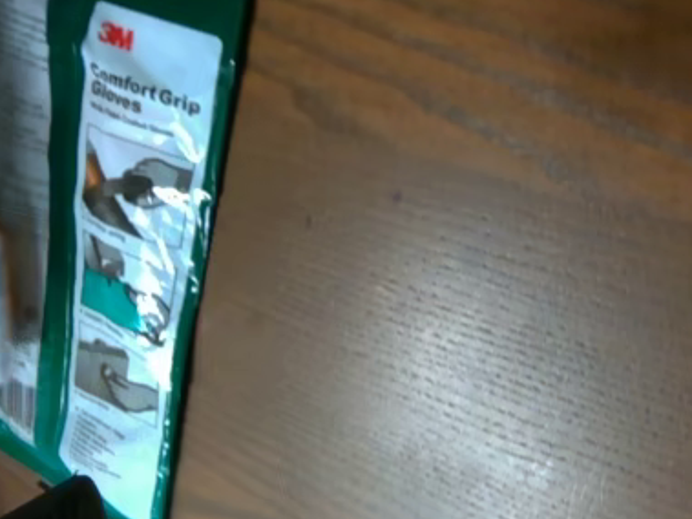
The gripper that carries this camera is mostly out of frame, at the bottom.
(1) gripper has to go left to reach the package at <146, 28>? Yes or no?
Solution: Yes.
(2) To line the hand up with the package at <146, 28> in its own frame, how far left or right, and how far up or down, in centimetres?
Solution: The gripper should go 9.2 cm left and 7.2 cm up.
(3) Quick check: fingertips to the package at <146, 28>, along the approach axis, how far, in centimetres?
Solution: Still 17.3 cm.
